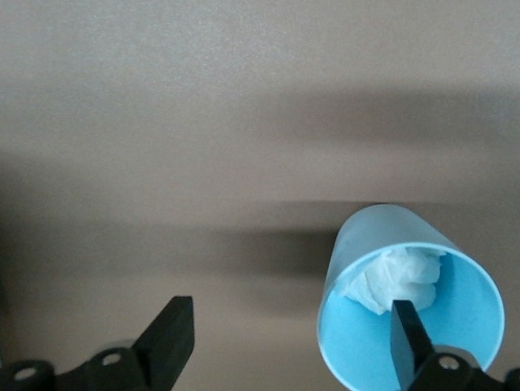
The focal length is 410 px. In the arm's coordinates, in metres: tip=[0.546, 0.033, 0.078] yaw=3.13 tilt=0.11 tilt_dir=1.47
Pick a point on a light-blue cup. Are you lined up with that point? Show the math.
Light-blue cup: at (464, 318)
Going straight down, the gripper lands at: (301, 250)
Offset right in the image ≈ 0.079 m
Offset up in the image ≈ -0.012 m
Image right, in the arm's axes = (cos(yaw), sin(yaw)) = (cos(3.13), sin(3.13)) = (-1.000, 0.012)
Image up, in the arm's axes = (-sin(yaw), cos(yaw)) = (-0.012, -1.000)
Move = offset right × image right + offset up × image up = 0.079 × (-1.000, 0.012) + (-0.012) × (-0.012, -1.000) = (-0.079, 0.013) m
Target = tip + move = (0.546, 0.033) + (-0.079, 0.013) = (0.467, 0.046) m
Distance to move = √((-0.079)² + 0.013²) = 0.080 m
Lined up (within 0.02 m)? 0.080 ≥ 0.02, so no
